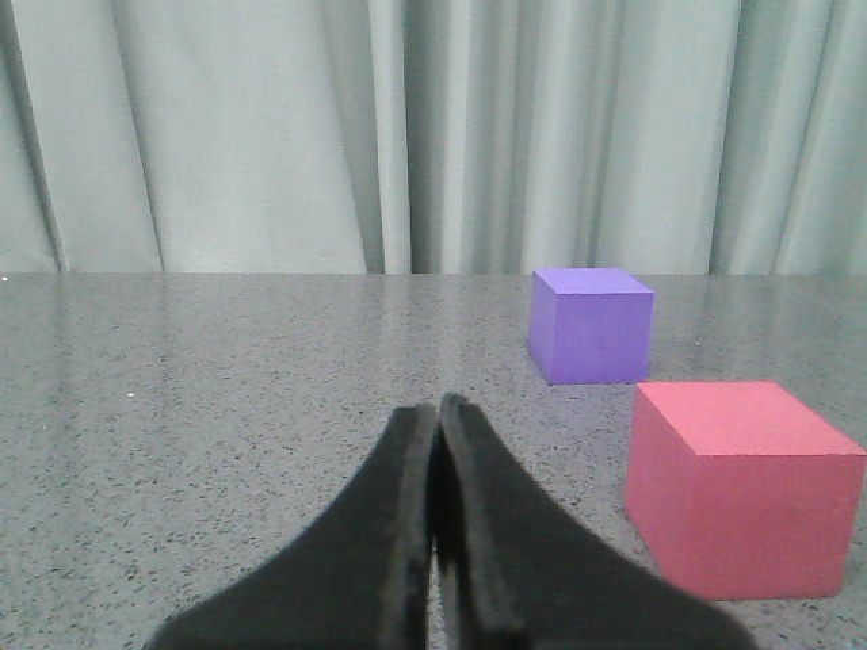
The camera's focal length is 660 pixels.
### Which of the purple cube @ [589, 322] or the pink-red cube @ [738, 485] sits with a smaller gap to the image's lower border?
(A) the pink-red cube
(B) the purple cube
(A)

### Suppose the image is rotated 180 degrees. Which of the pink-red cube @ [738, 485] or the purple cube @ [589, 322] would end up nearer the top edge?
(A) the purple cube
(B) the pink-red cube
(B)

### Would cropping away the right half of this picture keep the pink-red cube @ [738, 485] in view?
(A) no
(B) yes
(A)

### Where would you grab the pink-red cube @ [738, 485], its right or left side, to pull it out toward the nearest side edge of the image?
(A) left
(B) right
(B)

### A time-of-flight sensor at the camera times light round trips. Which gives the longer round trip: the pink-red cube @ [738, 485] or the purple cube @ [589, 322]?
(A) the pink-red cube
(B) the purple cube
(B)

### A helper must lay a rope straight from the camera to one object. Which requires the longest rope, the pink-red cube @ [738, 485] or the purple cube @ [589, 322]?
(A) the purple cube
(B) the pink-red cube
(A)

